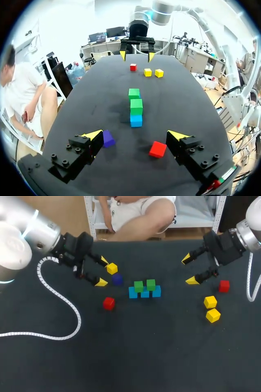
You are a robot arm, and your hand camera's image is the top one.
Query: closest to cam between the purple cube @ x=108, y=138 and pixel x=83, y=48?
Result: The purple cube @ x=108, y=138 is in front.
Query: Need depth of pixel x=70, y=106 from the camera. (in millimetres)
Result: 301 mm, roughly.
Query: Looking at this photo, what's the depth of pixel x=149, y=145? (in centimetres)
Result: 19.2 cm.
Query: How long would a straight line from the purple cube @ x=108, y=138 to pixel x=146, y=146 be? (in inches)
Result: I'd say 3.7 in.
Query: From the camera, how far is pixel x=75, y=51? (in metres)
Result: Somewhere near 2.007 m.
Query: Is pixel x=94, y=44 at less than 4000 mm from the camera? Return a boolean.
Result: True
